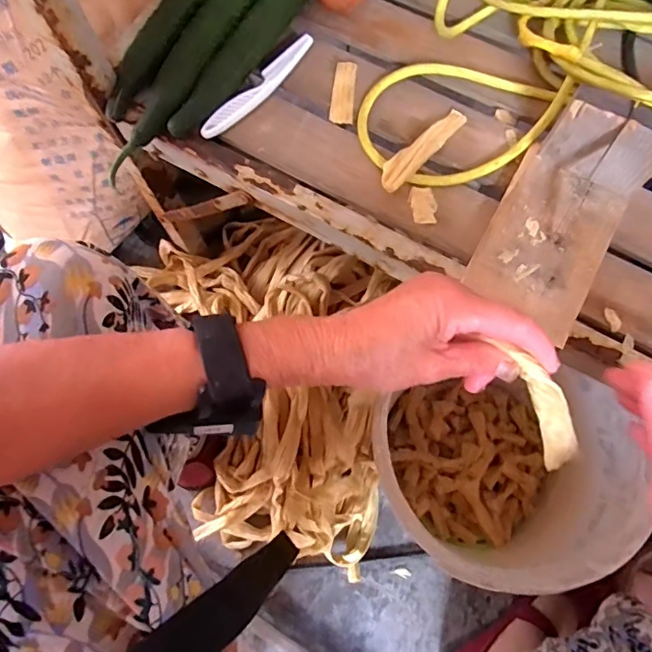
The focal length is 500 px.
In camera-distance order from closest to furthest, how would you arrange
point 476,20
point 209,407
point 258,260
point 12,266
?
point 209,407 → point 12,266 → point 476,20 → point 258,260

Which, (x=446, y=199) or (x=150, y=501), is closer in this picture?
(x=150, y=501)

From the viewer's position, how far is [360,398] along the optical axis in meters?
0.512

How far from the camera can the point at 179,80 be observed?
42.5cm

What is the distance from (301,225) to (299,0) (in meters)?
0.208

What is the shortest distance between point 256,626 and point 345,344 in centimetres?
49.9

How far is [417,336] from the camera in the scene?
10.46 inches

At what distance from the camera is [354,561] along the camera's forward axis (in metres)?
0.643

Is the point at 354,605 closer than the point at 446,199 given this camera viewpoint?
No

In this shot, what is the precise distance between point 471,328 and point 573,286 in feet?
0.486

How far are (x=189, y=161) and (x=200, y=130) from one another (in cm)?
3.2

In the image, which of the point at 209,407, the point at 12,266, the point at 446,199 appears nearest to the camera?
the point at 209,407

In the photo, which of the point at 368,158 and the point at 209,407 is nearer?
the point at 209,407

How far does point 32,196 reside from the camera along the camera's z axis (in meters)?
0.643

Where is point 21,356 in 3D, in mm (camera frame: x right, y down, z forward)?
(-150, 15, 251)

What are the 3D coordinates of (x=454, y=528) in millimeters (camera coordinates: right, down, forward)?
(156, 245, 610)

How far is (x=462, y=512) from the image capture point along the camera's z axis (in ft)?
2.056

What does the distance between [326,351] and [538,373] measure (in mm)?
124

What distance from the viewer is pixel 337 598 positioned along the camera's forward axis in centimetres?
65.0

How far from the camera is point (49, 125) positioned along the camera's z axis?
571mm

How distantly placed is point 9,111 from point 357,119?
0.381 m

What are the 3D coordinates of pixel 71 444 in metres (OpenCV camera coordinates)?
(-0.134, 0.062, 0.269)

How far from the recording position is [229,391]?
0.824 ft
